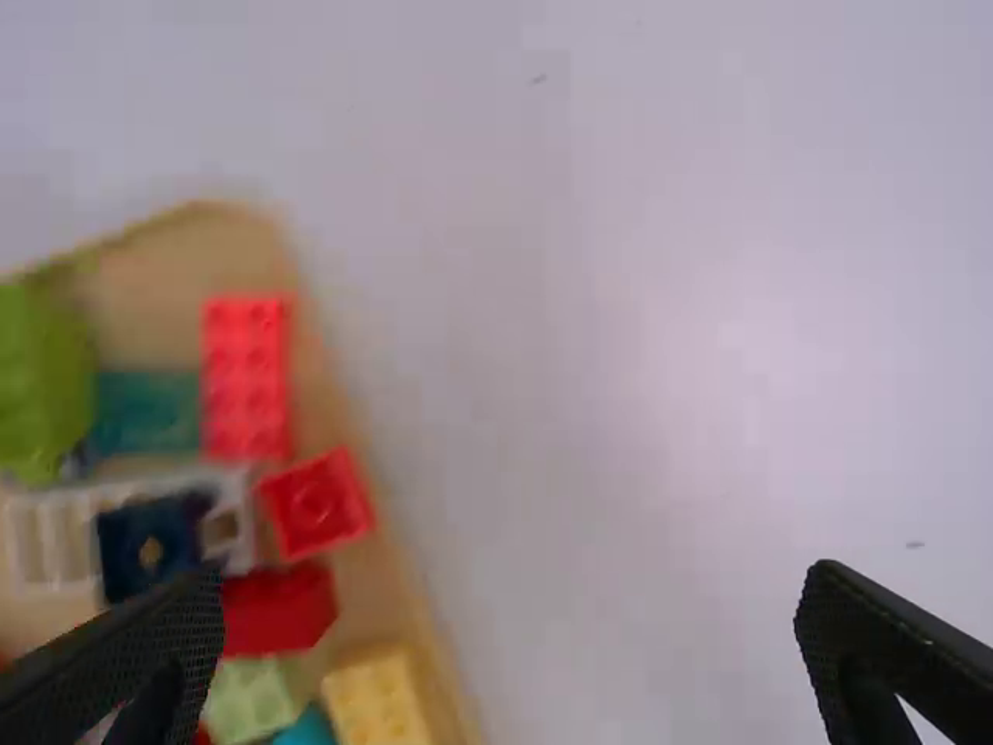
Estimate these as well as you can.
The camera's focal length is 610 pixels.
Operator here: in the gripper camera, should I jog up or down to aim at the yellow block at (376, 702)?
down
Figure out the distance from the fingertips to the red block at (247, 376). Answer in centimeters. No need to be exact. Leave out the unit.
17
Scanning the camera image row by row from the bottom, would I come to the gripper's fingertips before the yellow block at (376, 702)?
no
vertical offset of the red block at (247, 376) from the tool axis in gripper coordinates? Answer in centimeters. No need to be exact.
down by 3
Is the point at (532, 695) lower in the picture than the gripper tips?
yes
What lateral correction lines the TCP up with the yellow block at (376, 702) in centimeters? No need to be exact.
left by 5
